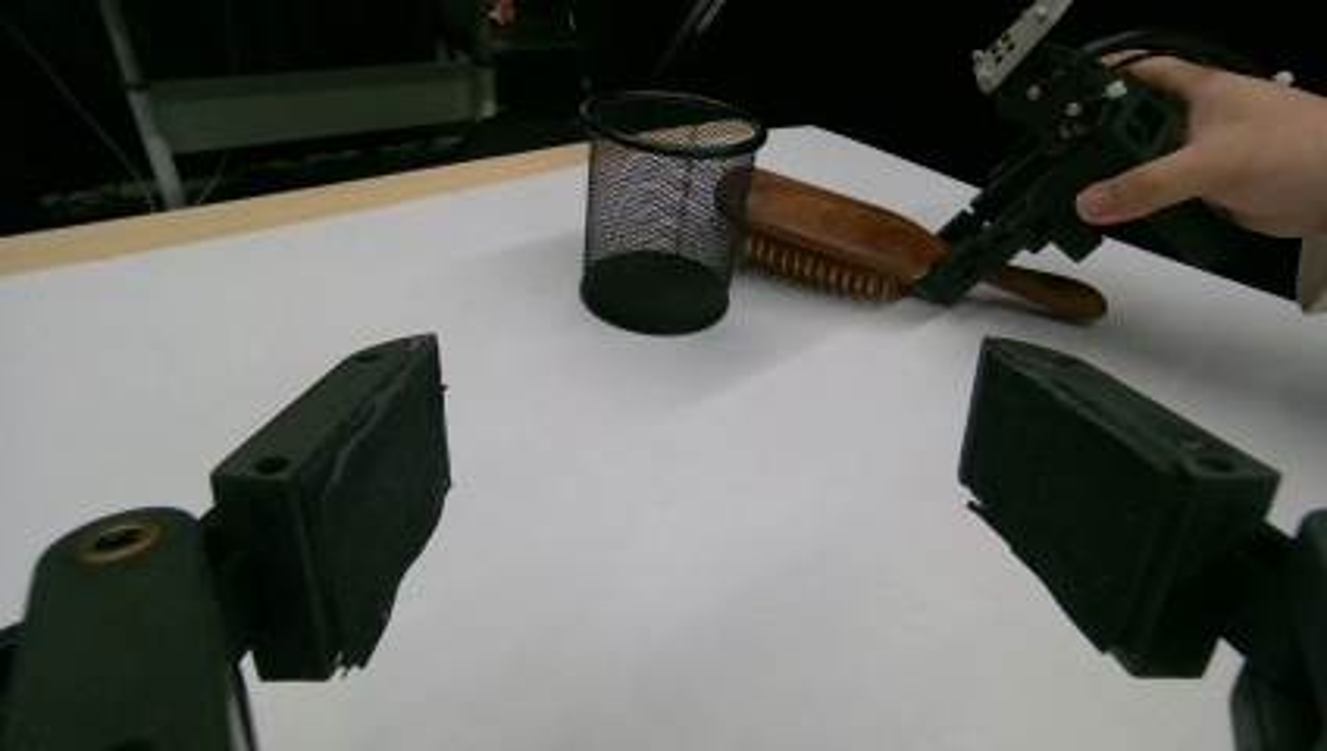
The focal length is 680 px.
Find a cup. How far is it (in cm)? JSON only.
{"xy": [652, 164], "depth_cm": 29.8}
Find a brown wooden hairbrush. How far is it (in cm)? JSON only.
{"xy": [827, 239], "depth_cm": 38.9}
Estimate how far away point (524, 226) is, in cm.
43.8
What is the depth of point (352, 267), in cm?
37.4
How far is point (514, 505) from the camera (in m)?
0.253
